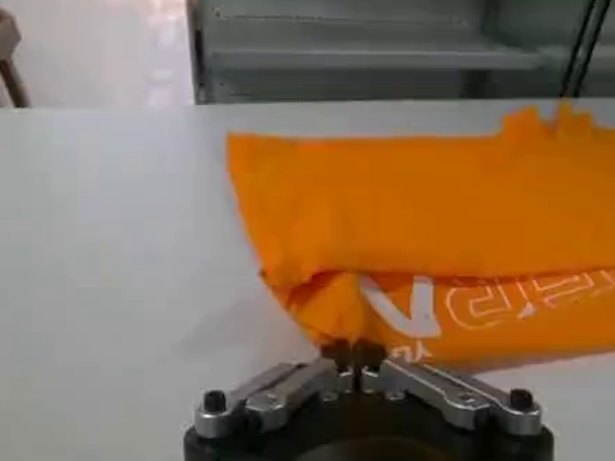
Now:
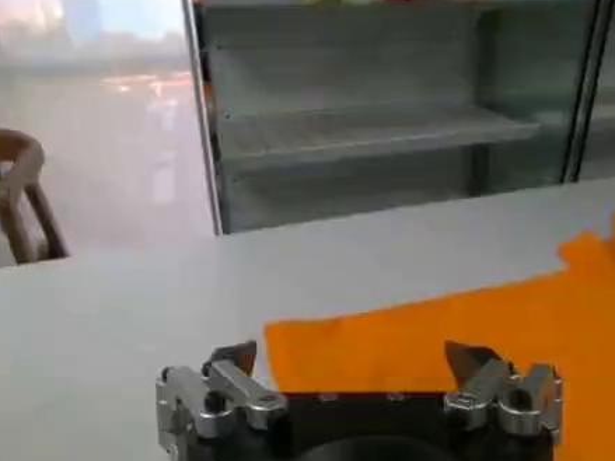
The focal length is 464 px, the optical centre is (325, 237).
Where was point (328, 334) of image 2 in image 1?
[281, 192]
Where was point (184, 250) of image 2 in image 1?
[150, 114]
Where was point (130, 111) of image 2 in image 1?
[117, 0]
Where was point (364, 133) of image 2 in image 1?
[359, 46]
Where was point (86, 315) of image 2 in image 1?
[38, 157]
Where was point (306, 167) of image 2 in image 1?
[297, 80]
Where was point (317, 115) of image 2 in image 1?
[313, 24]
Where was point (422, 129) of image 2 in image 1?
[419, 48]
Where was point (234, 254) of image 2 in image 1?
[201, 122]
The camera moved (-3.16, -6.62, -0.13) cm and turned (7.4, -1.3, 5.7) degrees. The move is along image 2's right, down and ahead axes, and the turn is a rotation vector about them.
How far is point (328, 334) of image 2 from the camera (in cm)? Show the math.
In image 1: (281, 192)
Lens distortion: small
Corrected for the turn = (281, 192) rotated by (-7.4, 1.3, -5.7) degrees = (290, 256)
Parallax in y = 256 − 334 = -78 px
Pixels from centre = 256 − 237 = 19 px
Depth = (focal length × move down − pixels from centre × move ahead) ÷ parallax = (464 × (-6.62) − 19 × (-0.13)) ÷ (-78) = (-3071.68 − (-2.47)) ÷ (-78) = -3069.21 ÷ (-78) = 39.3 cm
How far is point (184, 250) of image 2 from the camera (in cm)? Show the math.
In image 1: (150, 114)
Lens distortion: small
Corrected for the turn = (150, 114) rotated by (-7.4, 1.3, -5.7) degrees = (158, 194)
Parallax in y = 194 − 250 = -56 px
Pixels from centre = 194 − 237 = -43 px
Depth = (focal length × move down − pixels from centre × move ahead) ÷ parallax = (464 × (-6.62) − (-43) × (-0.13)) ÷ (-56) = (-3071.68 − 5.59) ÷ (-56) = -3077.27 ÷ (-56) = 55.0 cm
